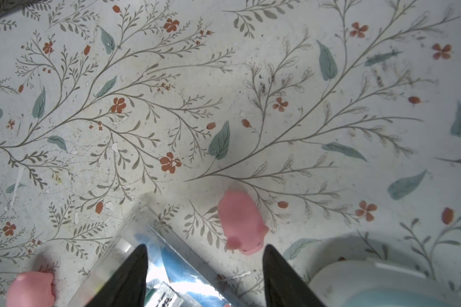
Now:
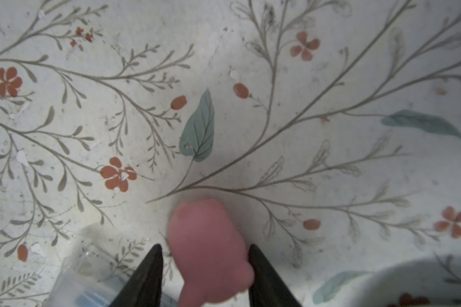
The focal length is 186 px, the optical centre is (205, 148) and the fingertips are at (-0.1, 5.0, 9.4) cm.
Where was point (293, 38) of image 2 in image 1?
[274, 100]
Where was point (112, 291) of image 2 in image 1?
[156, 239]
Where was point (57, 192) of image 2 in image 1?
[131, 170]
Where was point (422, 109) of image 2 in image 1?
[343, 143]
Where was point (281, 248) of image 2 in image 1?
[264, 218]
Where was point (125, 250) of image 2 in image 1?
[166, 211]
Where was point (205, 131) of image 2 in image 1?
[224, 142]
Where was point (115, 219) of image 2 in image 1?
[163, 190]
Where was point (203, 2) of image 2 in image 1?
[229, 78]
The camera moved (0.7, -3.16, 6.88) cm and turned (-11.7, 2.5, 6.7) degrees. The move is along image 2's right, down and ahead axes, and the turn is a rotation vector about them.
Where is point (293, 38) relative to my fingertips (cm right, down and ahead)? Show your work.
Same point in image 1: (274, 100)
Lens distortion: small
Without the rotation = (274, 100) rotated by (11.7, -2.5, -6.7) degrees = (261, 50)
Shift in x = 261 - 293 = -32 px
Pixels from centre = 261 - 205 = 56 px
Depth = (focal length × move right - pixels from centre × move ahead) / shift = (186 × 0.7 - 56 × 6.88) / (-32) = (130.2 - 385.28) / (-32) = -255.08 / (-32) = 8.0 cm
Right of the camera ≈ 3.8 cm
Down from the camera ≈ -4.4 cm
Offset = (right, down, depth) - fingertips = (3.8, -4.4, 8.0) - (-0.1, 5.0, 9.4) = (3.9, -9.4, -1.4) cm
Would closing now pinch that exact spot? no
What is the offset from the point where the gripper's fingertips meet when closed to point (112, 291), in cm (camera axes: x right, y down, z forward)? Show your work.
Same point in image 1: (156, 239)
Lens distortion: small
Without the rotation = (156, 239) rotated by (11.7, -2.5, -6.7) degrees = (159, 201)
Shift in y = 201 - 291 = -90 px
Pixels from centre = 201 - 148 = 53 px
Depth = (focal length × move down - pixels from centre × move ahead) / shift = (186 × (-3.16) - 53 × 6.88) / (-90) = (-587.76 - 364.64) / (-90) = -952.4 / (-90) = 10.6 cm
Right of the camera ≈ -5.3 cm
Down from the camera ≈ 7.7 cm
Offset = (right, down, depth) - fingertips = (-5.3, 7.7, 10.6) - (-0.1, 5.0, 9.4) = (-5.2, 2.7, 1.2) cm
Would closing now pinch that exact spot? no
